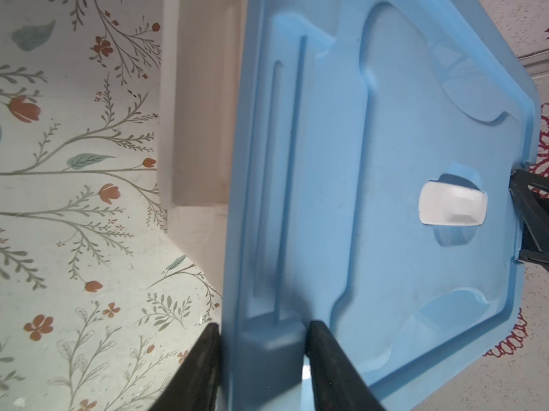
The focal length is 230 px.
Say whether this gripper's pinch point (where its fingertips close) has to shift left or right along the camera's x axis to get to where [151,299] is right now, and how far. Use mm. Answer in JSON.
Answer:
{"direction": "left", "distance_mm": 118}

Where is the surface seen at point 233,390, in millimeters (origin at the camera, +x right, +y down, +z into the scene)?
(-14, 57, 76)

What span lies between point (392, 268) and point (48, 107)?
257 mm

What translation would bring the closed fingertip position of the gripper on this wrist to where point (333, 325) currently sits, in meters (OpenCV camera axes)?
(0.031, 0.003, 0.015)

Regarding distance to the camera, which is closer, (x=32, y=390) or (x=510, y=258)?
(x=32, y=390)

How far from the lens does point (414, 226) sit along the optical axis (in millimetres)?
136

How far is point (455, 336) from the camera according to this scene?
18.2 cm

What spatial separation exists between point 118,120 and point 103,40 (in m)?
0.06

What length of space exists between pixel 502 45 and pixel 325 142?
0.616 ft

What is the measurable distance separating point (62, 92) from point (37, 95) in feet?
0.05

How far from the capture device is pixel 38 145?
0.16 m

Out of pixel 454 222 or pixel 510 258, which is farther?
pixel 510 258

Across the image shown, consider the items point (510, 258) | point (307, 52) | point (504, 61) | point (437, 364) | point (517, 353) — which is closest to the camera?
point (307, 52)

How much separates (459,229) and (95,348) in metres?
0.31

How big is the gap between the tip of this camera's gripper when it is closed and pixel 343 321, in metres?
0.04

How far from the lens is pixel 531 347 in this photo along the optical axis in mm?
528

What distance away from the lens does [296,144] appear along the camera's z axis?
0.09m

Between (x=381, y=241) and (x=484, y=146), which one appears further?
(x=484, y=146)

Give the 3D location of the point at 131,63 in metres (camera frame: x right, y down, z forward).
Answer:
(-0.128, -0.119, 0.201)

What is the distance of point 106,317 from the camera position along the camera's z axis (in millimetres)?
201

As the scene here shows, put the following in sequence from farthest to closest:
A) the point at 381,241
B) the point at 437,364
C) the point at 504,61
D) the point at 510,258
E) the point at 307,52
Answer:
1. the point at 510,258
2. the point at 504,61
3. the point at 437,364
4. the point at 381,241
5. the point at 307,52

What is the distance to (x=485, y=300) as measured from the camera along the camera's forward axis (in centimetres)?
21.0

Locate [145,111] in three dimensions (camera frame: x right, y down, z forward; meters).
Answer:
(-0.120, -0.082, 0.211)

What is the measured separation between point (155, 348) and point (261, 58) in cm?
26.3

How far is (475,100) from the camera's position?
0.559ft

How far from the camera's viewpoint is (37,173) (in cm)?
16.5

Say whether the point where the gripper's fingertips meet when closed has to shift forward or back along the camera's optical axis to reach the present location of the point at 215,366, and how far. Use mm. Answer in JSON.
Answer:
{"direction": "back", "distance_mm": 17}
